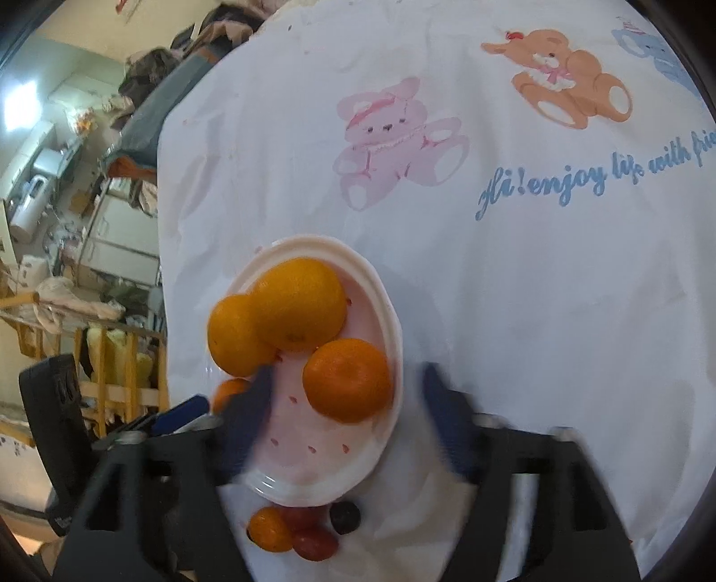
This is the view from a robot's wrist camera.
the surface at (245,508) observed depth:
190 mm
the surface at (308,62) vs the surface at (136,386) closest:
the surface at (308,62)
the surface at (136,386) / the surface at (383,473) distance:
1632 mm
